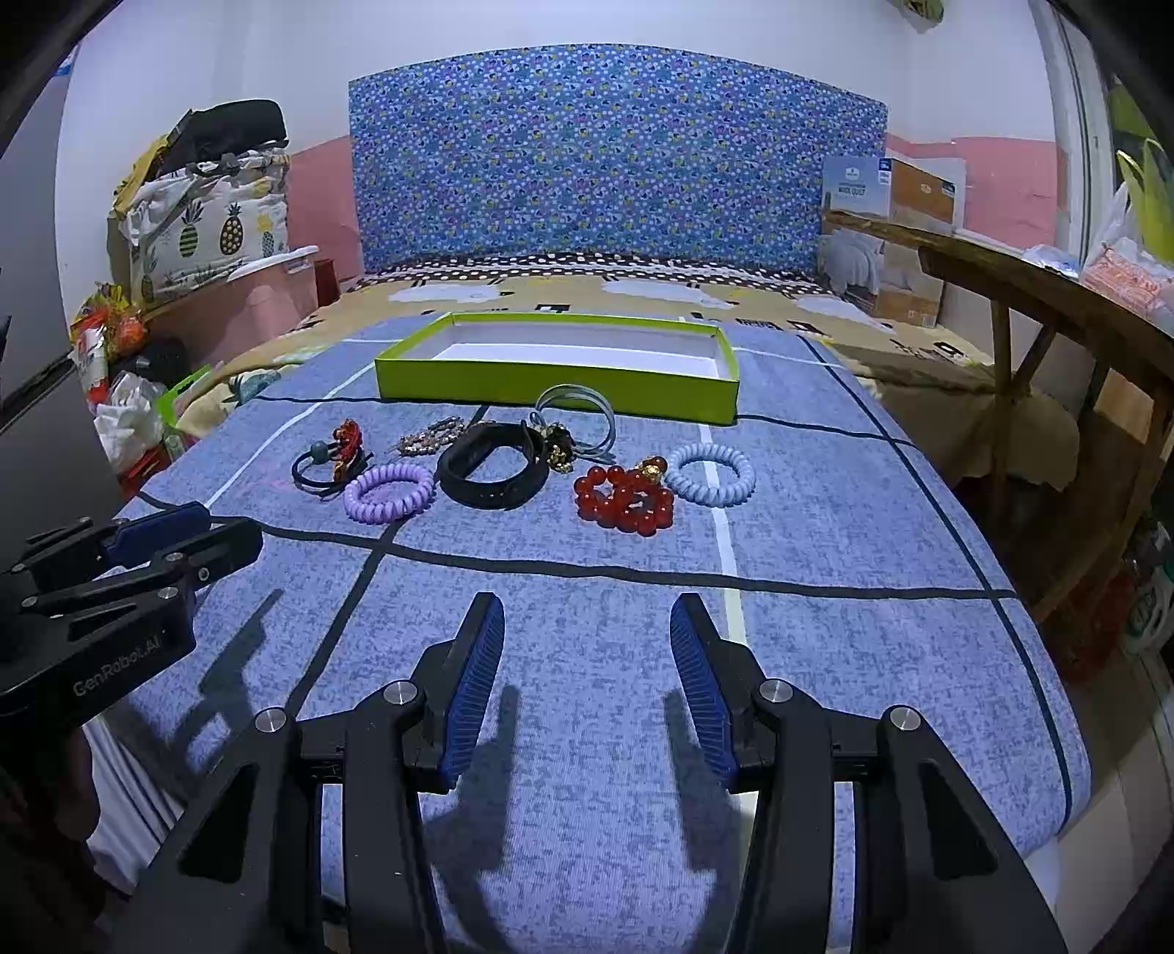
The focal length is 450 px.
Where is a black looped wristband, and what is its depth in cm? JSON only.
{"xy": [478, 442], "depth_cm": 25.4}
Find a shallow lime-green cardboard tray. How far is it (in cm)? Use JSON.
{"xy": [698, 398], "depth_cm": 29.2}
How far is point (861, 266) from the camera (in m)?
1.06
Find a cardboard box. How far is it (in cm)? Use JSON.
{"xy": [878, 276], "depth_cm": 99.9}
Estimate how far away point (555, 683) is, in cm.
14.3
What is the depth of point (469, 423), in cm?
30.0
